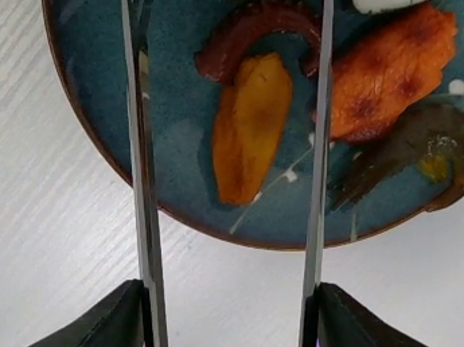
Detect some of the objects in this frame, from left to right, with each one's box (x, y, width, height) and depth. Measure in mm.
orange sweet potato piece: [212, 54, 81, 152], 227 mm
orange sweet potato piece: [331, 3, 126, 140], 227 mm

